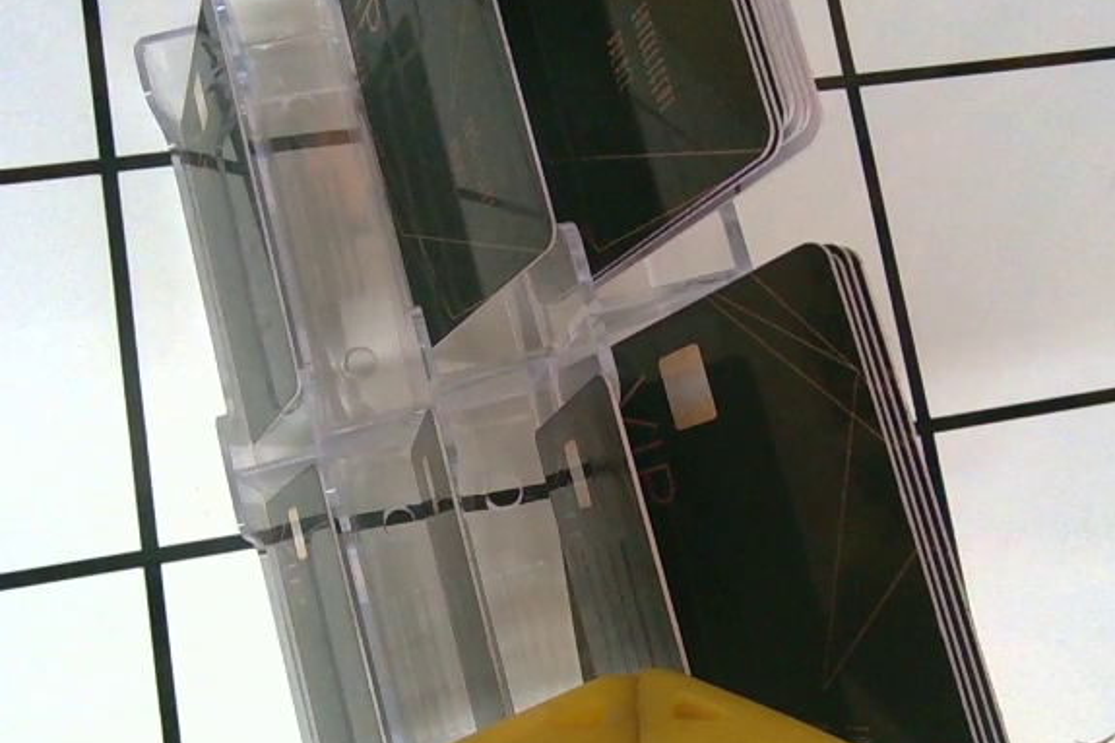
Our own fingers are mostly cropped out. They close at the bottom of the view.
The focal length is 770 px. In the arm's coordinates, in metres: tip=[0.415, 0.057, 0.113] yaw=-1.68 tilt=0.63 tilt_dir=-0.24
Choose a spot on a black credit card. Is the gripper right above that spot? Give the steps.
Black credit card: pixel (652, 115)
Spot straight below the gripper: (596, 636)
Offset right in the picture: about 0.003 m
Offset up in the picture: about 0.079 m
Picture right, in the arm's axes = (cos(yaw), sin(yaw)) = (cos(-1.68), sin(-1.68)) = (-0.109, -0.994)
Picture up, in the arm's axes = (-sin(yaw), cos(yaw)) = (0.994, -0.109)
Move = offset right * picture right + offset up * picture up = 0.003 * (-0.109, -0.994) + 0.079 * (0.994, -0.109) = (0.078, -0.012) m
Target = tip + move = (0.415, 0.057) + (0.078, -0.012) = (0.493, 0.045) m
Length of the move = sqrt(0.078^2 + (-0.012)^2) = 0.079 m
Lined up (within 0.02 m)? 0.079 >= 0.02, so no
